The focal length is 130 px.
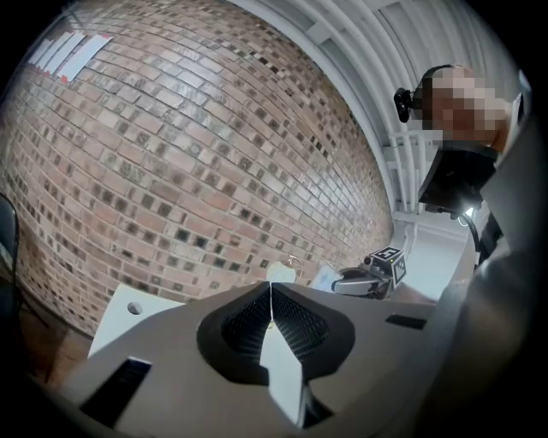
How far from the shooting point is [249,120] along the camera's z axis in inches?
18.51

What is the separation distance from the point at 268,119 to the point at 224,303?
663mm

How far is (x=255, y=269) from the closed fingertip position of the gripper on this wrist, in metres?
0.571

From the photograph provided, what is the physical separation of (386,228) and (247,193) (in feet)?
8.416

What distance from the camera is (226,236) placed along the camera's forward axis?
0.526 m

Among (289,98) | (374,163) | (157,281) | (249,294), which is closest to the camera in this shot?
(249,294)

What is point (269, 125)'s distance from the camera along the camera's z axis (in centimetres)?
51.7

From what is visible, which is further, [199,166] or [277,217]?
[277,217]

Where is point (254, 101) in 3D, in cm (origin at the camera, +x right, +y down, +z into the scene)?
(-6.6, -51.0, 45.9)

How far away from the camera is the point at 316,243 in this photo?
822mm

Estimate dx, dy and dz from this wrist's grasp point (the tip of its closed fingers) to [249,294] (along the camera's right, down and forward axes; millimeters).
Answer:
(-22, 1, -29)

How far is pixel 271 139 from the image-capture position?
1.760ft

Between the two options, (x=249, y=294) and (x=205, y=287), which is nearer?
(x=249, y=294)

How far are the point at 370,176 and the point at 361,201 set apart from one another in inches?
12.56

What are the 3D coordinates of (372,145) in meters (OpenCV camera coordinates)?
(1.101, -0.760, 1.057)

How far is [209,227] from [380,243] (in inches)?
99.51

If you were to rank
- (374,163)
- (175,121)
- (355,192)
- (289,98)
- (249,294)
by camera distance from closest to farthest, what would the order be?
(249,294), (175,121), (289,98), (355,192), (374,163)

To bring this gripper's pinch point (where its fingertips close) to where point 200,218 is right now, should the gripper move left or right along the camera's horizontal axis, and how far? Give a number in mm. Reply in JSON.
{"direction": "left", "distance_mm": 274}

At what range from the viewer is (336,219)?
2.913 feet

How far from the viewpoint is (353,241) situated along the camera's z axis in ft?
3.680

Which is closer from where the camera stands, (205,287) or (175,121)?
(175,121)

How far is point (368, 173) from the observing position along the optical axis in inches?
42.29

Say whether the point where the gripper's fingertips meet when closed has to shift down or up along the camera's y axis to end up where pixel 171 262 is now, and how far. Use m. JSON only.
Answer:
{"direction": "down", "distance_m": 0.135}

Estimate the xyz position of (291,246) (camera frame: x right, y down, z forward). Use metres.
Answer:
(0.124, 0.177, 0.717)

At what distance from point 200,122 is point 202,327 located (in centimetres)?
57.4

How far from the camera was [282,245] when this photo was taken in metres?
0.680

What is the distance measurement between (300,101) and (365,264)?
822mm
